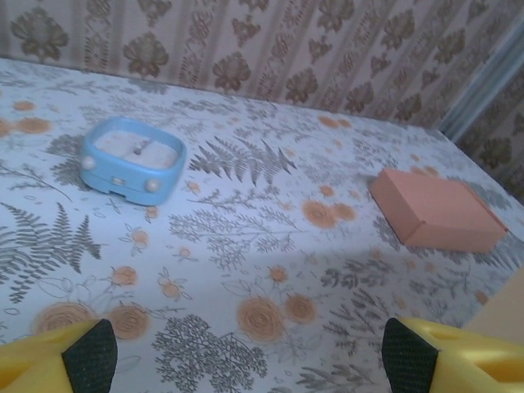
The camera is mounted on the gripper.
Q1. If you stood in front of the camera, facing it, which way, left or right, would you turn your head to look straight at the pink box at (433, 212)?
A: left
B: right
A1. A

Q2. A crop window starts centred on the image; to bring it closer to the small blue container at (147, 186), should it slide left or right?
A: right
B: left
A2. B

